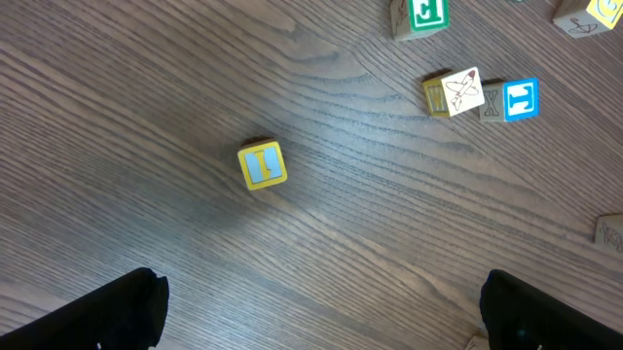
Input: is the yellow-faced cube @ (260,157) more right than the gripper fingers
Reply YES or NO.
Output: NO
Input: Tell me how far the end effector's fingertips are from the pale wooden cube @ (421,16). No need to be exact.
Output: 21 cm
Input: After a 30 cm push forward along its pointing axis, is the end effector still shy of the yellow-faced cube @ (260,157)? Reply YES or NO.
Output: NO
